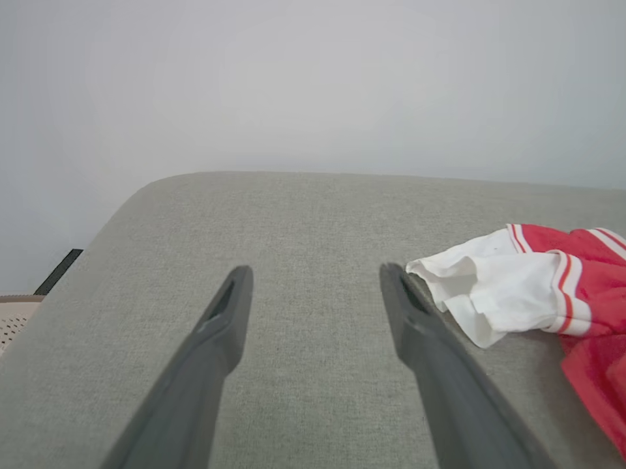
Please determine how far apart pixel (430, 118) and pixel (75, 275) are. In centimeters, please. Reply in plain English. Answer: Measured point to point, pixel (430, 118) and pixel (75, 275) are 55.0 centimetres apart.
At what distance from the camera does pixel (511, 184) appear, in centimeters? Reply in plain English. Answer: Pixel (511, 184) is at a depth of 42.5 centimetres.
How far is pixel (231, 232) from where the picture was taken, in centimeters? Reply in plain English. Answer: The estimated depth of pixel (231, 232) from the camera is 35.3 centimetres.
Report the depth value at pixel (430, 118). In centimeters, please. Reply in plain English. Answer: Pixel (430, 118) appears at a camera distance of 54.6 centimetres.
